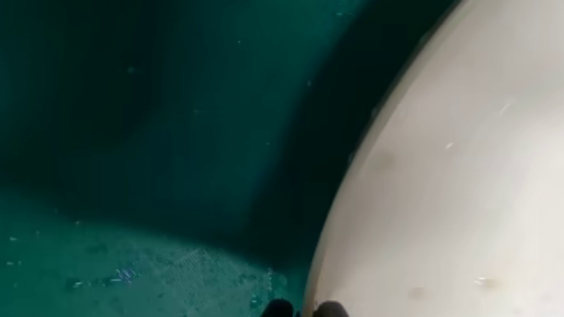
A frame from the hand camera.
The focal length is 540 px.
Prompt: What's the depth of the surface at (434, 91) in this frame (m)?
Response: 0.093

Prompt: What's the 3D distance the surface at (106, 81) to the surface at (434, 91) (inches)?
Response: 2.2

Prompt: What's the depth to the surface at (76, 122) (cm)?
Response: 9.1

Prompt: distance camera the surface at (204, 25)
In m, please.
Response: 0.087

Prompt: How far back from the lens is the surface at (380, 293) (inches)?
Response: 4.2

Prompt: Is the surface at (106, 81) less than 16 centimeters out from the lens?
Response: Yep

